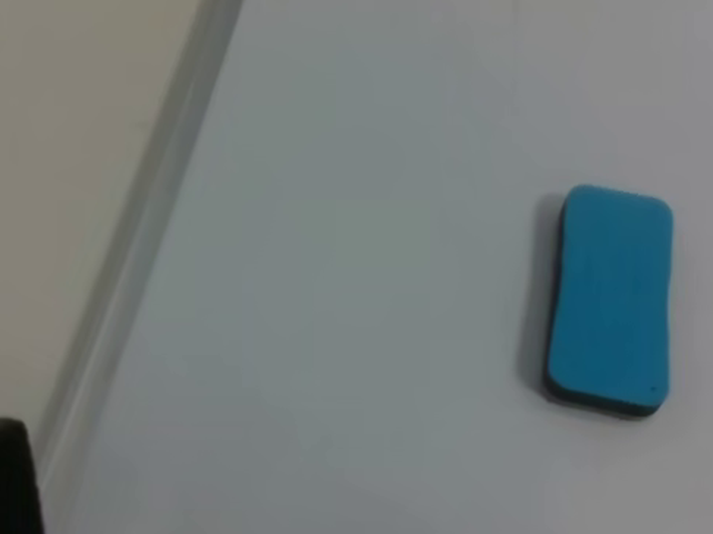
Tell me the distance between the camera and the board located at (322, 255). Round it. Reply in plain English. The board located at (322, 255) is at a depth of 40cm.
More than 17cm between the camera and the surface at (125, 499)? Yep.
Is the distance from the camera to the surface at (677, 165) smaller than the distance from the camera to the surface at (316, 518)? Nope.
